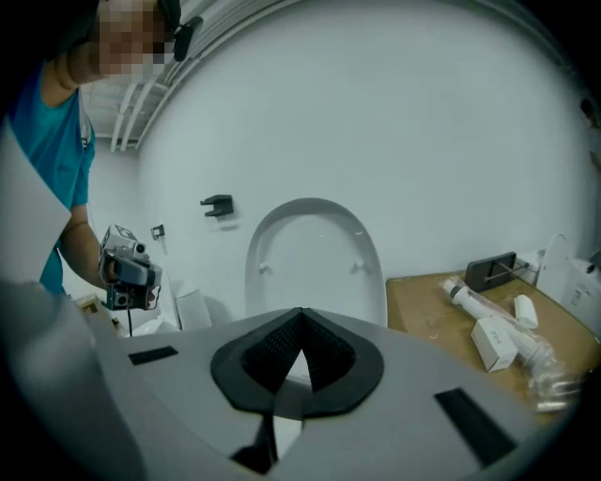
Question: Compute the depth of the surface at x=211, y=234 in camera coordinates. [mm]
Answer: 803 millimetres

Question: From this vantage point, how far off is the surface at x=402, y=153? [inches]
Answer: 16.2 inches

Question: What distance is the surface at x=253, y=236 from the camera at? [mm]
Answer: 375 millimetres

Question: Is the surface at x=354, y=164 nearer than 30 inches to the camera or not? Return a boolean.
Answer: true

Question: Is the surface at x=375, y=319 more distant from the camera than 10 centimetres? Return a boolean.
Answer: true

